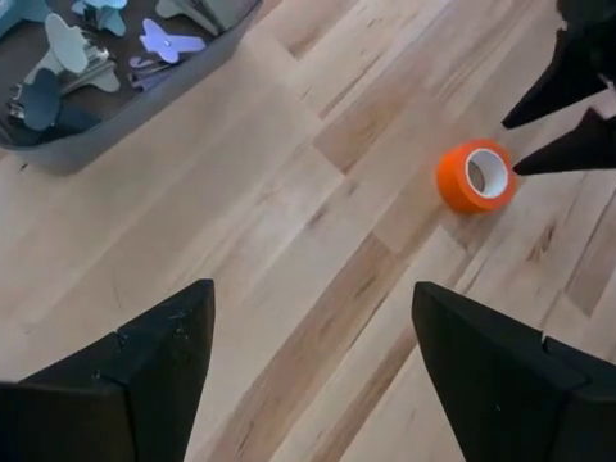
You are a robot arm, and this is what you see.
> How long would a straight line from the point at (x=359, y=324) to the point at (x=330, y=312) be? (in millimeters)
26 millimeters.
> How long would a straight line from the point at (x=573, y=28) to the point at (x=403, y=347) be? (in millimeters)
269 millimeters.
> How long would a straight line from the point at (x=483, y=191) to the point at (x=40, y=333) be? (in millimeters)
354 millimeters.
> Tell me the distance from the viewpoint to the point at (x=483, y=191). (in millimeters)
369 millimeters.
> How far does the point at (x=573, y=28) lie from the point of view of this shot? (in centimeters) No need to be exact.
32 centimeters.
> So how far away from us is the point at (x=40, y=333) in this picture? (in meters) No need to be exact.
0.25 meters.
